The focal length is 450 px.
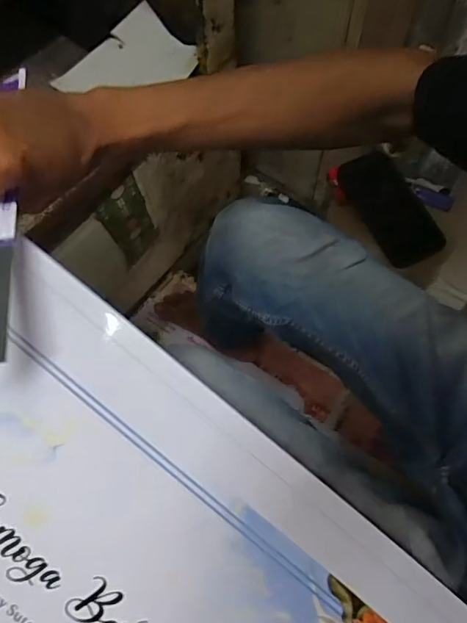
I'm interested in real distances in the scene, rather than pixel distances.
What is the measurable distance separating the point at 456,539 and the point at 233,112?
1.300 feet

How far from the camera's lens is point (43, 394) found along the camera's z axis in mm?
336

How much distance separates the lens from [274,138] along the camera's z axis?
0.358 meters

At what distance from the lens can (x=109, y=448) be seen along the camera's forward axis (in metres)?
0.336

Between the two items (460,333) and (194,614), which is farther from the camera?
(460,333)

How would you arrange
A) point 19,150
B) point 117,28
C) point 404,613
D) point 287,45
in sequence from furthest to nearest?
point 287,45
point 117,28
point 404,613
point 19,150

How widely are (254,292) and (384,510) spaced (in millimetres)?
221

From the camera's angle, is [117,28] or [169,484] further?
[117,28]

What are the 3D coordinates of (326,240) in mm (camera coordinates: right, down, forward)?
(91, -70, 442)

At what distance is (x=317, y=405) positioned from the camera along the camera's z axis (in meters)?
0.823

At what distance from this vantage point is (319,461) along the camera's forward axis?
0.353 m

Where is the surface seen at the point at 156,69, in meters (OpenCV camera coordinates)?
(-0.132, -0.417, 0.778)

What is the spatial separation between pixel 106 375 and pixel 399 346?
28.0 centimetres

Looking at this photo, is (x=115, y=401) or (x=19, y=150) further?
(x=115, y=401)

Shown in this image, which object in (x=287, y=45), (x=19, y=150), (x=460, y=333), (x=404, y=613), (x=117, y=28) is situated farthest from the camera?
(x=287, y=45)

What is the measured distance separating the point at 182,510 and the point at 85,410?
10.4 centimetres

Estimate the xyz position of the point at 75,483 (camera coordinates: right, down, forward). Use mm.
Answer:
(-117, 128, 334)

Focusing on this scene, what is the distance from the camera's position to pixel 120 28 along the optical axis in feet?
2.445

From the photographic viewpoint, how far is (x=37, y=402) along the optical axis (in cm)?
33.7

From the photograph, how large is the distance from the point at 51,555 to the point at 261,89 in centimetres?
37.6

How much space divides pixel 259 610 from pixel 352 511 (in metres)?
0.100

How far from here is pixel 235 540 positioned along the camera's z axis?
13.21 inches

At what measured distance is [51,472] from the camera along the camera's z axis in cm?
33.3
